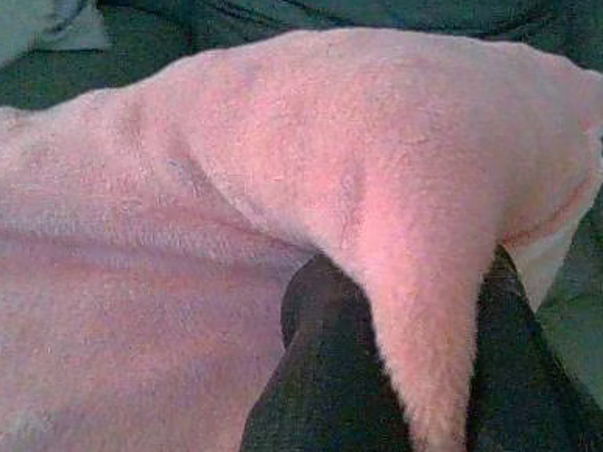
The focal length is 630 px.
How far into the scene is point (282, 133), counting from the camera?
[1] 9.1 cm
[2] 6.1 cm
-> [1] 9.1 cm
Find the depth of point (228, 206).
[1] 33.9 cm
[2] 22.9 cm
[3] 10.5 cm
[4] 15.5 cm
-> [3] 10.5 cm
Is point (595, 318) more distant from the camera than 100 cm?
[1] Yes
[2] No
-> [2] No
please estimate depth for point (126, 251)
[1] 11.6 cm
[2] 16.6 cm
-> [1] 11.6 cm
Check whether the distance from the camera to point (306, 133) is below 5 cm.
[1] No
[2] Yes
-> [1] No
So how far away from us is point (458, 204) in this picture?
[1] 3.4 cm
[2] 6.8 cm
-> [2] 6.8 cm
If I'm looking through this camera, how far away is point (391, 178)?
[1] 10.5 cm
[2] 4.8 cm
[3] 7.1 cm
[4] 15.5 cm
-> [3] 7.1 cm
